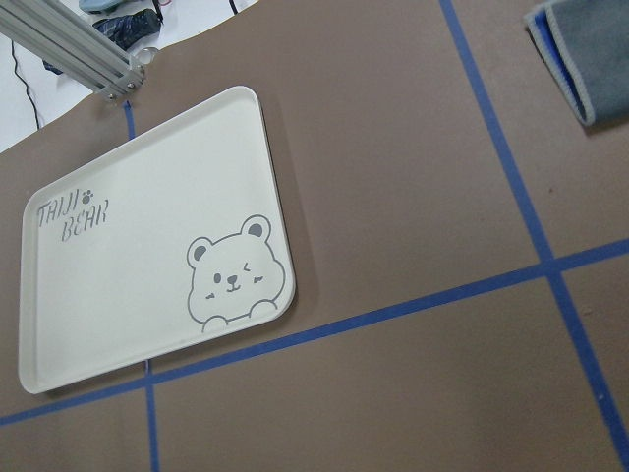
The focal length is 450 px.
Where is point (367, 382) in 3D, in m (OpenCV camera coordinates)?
(0.042, 0.121, 0.372)

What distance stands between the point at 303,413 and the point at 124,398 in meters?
0.210

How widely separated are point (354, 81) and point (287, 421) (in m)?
0.326

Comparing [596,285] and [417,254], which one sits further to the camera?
[417,254]

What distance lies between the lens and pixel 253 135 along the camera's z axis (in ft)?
1.608

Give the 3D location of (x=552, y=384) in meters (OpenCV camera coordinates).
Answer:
(0.165, 0.105, 0.316)

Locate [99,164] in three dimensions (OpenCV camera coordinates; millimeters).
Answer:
(-277, -90, 584)

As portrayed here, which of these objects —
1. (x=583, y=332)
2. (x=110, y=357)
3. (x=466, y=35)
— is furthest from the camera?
(x=110, y=357)

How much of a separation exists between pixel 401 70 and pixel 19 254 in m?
0.550

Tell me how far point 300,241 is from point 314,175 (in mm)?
67

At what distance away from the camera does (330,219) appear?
424 millimetres

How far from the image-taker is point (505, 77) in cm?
38.7

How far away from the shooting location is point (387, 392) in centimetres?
36.3

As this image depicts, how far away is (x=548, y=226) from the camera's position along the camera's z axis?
0.343 meters

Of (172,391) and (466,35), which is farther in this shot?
(172,391)

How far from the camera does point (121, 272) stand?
20.57 inches

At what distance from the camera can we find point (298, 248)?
1.416 ft

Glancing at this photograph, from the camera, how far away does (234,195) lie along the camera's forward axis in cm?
48.0

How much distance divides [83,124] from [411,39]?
0.456 m

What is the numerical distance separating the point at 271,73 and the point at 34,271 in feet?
1.310

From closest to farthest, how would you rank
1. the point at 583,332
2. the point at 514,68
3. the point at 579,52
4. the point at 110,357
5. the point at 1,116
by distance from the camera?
the point at 583,332, the point at 579,52, the point at 514,68, the point at 110,357, the point at 1,116

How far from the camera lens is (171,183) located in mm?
524
